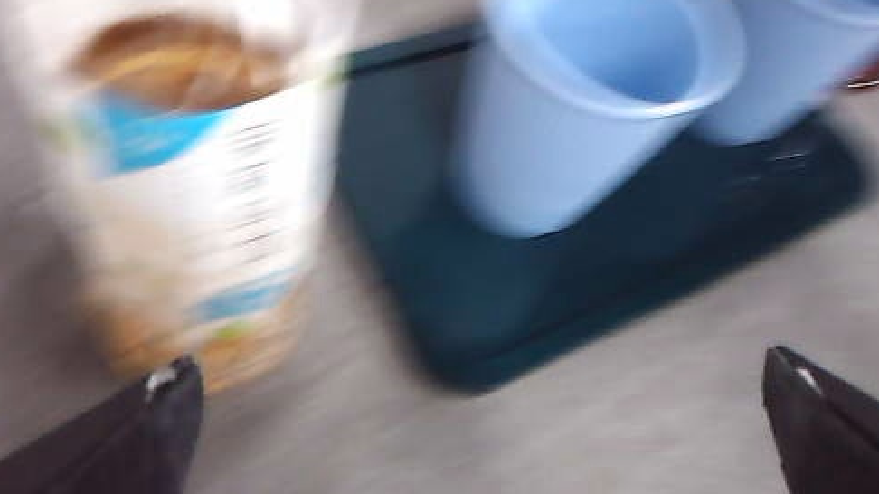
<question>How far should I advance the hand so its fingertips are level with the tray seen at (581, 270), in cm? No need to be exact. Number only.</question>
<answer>21</answer>
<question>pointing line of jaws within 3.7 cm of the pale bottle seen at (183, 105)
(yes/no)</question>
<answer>no</answer>
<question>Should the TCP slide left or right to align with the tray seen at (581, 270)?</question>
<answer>right</answer>
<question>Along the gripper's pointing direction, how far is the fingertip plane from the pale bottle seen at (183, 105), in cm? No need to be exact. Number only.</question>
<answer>4</answer>
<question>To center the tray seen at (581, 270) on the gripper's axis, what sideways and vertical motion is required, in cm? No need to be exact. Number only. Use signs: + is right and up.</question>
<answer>4, -9</answer>
